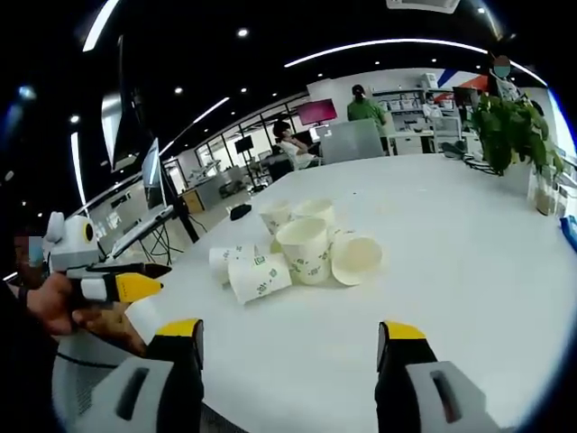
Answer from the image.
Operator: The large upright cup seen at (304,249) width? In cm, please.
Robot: ~6.5 cm
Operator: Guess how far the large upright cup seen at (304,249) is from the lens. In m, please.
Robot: ~0.244 m
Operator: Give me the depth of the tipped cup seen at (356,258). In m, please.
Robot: ~0.241 m
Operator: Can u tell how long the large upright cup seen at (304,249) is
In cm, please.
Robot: ~10.7 cm
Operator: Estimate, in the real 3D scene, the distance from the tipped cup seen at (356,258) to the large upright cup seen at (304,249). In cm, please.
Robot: ~7.2 cm
